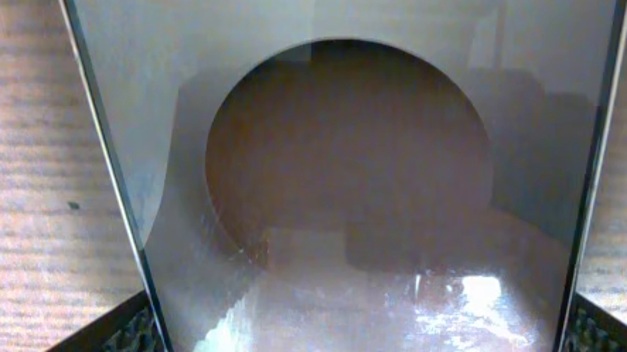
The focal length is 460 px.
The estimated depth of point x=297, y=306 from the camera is 91 millimetres.
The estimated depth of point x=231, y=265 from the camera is 89 millimetres.
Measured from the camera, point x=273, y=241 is 86 millimetres away.
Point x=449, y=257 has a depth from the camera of 84 millimetres.
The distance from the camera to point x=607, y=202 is 79 millimetres.
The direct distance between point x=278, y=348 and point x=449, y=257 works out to 40 millimetres.
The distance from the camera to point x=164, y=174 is 83 millimetres.
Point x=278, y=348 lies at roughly 97 millimetres from the camera.
